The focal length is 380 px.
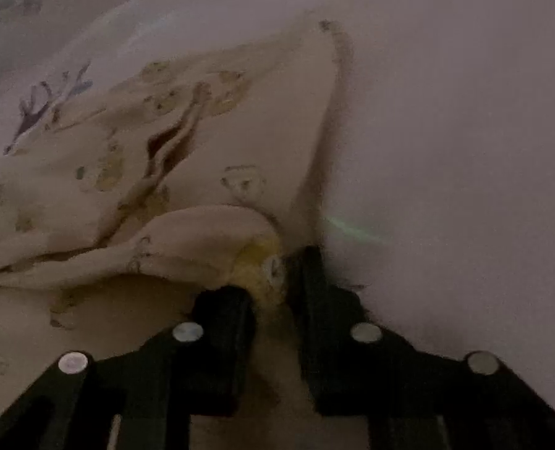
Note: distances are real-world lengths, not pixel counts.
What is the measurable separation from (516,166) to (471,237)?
1.06 inches

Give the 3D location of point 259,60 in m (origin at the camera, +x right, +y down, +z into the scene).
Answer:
(-0.009, -0.075, 0.160)

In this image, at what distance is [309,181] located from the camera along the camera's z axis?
12.3 cm

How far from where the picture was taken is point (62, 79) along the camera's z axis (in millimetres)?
329

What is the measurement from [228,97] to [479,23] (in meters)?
0.114

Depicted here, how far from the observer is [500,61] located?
4.43 inches

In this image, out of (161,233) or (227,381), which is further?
(161,233)

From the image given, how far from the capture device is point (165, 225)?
0.376ft

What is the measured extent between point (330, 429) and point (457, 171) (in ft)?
0.263

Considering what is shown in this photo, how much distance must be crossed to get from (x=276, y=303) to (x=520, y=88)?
0.106 m

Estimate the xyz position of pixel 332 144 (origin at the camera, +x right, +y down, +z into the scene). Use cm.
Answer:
(1.9, -2.8, 12.7)

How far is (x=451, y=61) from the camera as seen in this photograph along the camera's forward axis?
0.404 ft

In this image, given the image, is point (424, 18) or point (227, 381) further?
point (424, 18)

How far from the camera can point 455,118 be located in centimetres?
11.1

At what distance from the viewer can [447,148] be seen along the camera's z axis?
0.352 feet

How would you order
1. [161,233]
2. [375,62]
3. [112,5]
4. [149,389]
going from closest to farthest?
[149,389]
[161,233]
[375,62]
[112,5]

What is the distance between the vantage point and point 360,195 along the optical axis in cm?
11.4

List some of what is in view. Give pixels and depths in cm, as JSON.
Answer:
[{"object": "pink printed sheet", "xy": [532, 131], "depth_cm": 9.5}]
